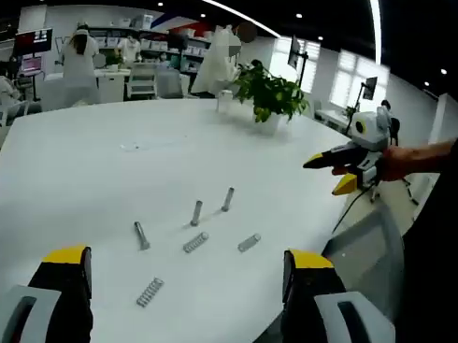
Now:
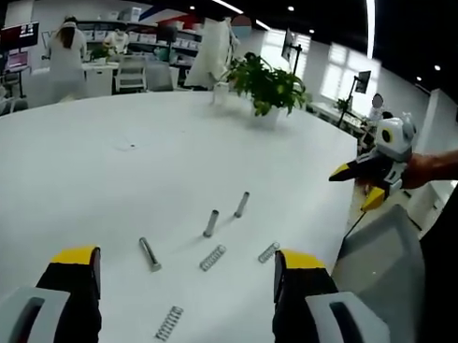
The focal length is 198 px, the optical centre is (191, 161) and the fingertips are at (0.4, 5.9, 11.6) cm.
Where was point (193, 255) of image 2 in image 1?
[179, 239]
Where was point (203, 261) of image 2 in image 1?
[186, 244]
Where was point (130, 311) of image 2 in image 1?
[118, 280]
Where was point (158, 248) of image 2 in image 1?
[149, 232]
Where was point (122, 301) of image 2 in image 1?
[113, 272]
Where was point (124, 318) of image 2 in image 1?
[112, 285]
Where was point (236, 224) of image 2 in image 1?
[222, 216]
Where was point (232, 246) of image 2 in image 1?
[215, 234]
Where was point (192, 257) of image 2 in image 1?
[177, 241]
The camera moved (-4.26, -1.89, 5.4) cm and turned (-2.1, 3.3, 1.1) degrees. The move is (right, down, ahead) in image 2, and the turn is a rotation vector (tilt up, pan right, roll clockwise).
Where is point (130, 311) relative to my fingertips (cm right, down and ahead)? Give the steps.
Same point in image 1: (118, 280)
Lens distortion: too large to triangulate
Depth ≈ 18.9 cm
Right of the camera ≈ -7.7 cm
Down from the camera ≈ 19.1 cm
From the fingertips = (right, down, depth) - fingertips = (-7.7, 19.1, 18.9) - (0.4, 5.9, 11.6) = (-8.1, 13.2, 7.3) cm
If I closed now, would that point be between the fingertips? no
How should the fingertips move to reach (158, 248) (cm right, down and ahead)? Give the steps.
Same point in image 1: (149, 232)
Lens distortion: too large to triangulate
Depth ≈ 28.6 cm
Right of the camera ≈ -5.1 cm
Down from the camera ≈ 13.7 cm
From the fingertips = (right, down, depth) - fingertips = (-5.1, 13.7, 28.6) - (0.4, 5.9, 11.6) = (-5.5, 7.8, 17.0) cm
If I closed now, would that point be between the fingertips? no
